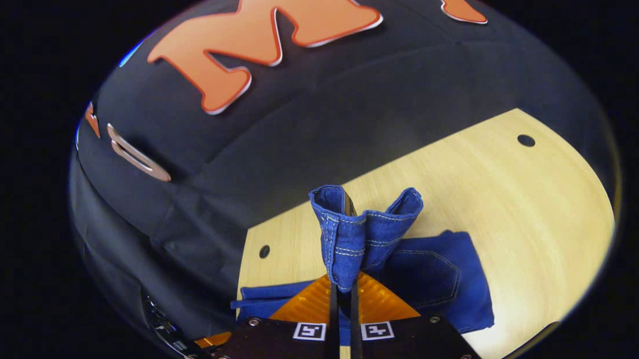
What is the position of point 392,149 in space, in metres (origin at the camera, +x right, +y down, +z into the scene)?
(0.192, -0.095, 0.462)

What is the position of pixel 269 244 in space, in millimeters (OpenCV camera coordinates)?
(-188, 260, 618)

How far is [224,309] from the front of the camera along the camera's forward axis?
2.113 ft

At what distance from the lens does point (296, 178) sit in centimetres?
50.9

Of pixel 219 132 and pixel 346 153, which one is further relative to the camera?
pixel 346 153

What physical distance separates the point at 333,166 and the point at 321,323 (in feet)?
1.448

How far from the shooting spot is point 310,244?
500 millimetres

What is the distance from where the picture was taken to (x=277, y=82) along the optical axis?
0.288 m

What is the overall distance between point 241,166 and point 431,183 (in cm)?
48.0

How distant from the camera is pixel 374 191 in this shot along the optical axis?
49.8 cm

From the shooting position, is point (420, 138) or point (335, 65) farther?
point (420, 138)

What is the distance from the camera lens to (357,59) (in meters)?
0.262

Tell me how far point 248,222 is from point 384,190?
1.815 ft

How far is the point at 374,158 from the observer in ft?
1.591

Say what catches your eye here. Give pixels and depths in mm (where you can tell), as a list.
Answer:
- counter [524, 207]
- jeans [425, 276]: 232 mm

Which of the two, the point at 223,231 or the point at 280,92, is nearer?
the point at 280,92

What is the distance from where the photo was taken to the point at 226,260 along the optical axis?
744mm

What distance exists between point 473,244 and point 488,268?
0.066 metres
